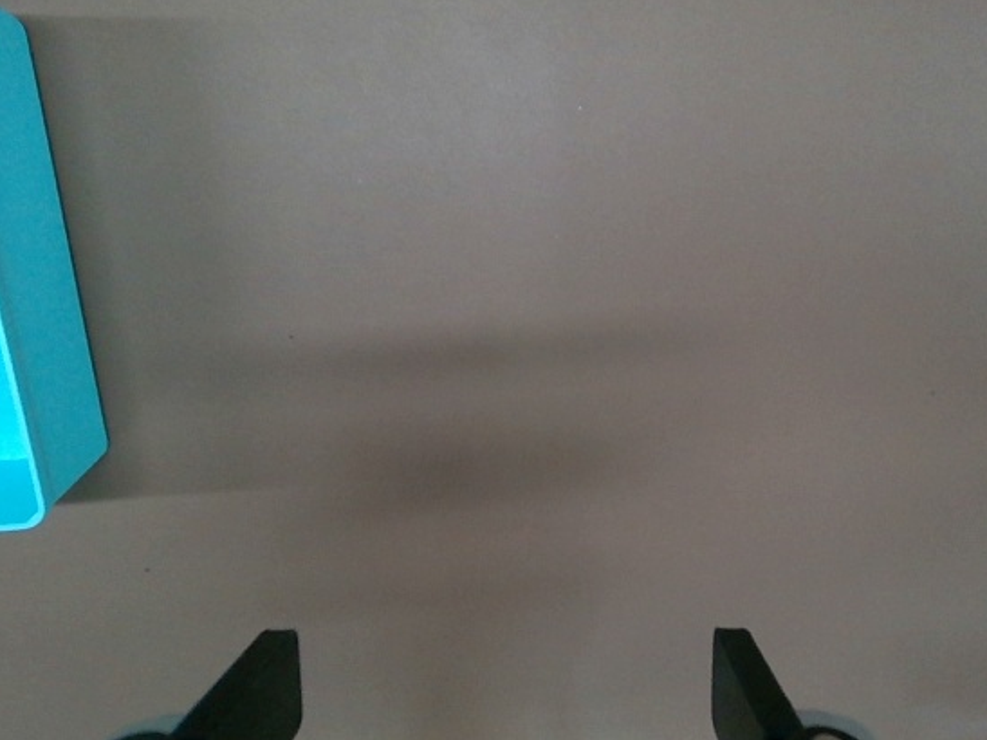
Before grasping the teal bin at (35, 408), what lateral and vertical alignment move is needed? Report lengths in cm. -> left by 30.9 cm / up by 1.9 cm
I want to know how far the teal bin at (35, 408) is from the camera. Report lengths in cm. -> approximately 42.8 cm
